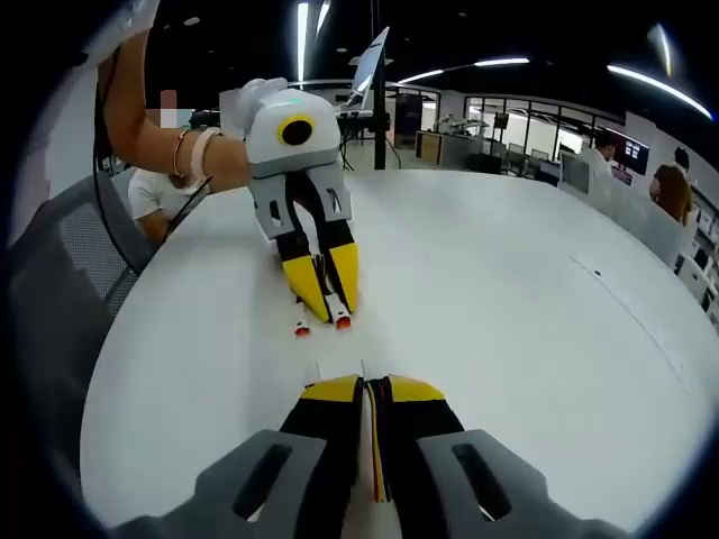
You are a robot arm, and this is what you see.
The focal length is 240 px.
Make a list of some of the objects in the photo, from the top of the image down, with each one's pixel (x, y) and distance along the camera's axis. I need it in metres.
computer monitor: [500, 119]; 3.194 m
black metal pole: [380, 149]; 0.677 m
gray mesh chair: [516, 158]; 3.934 m

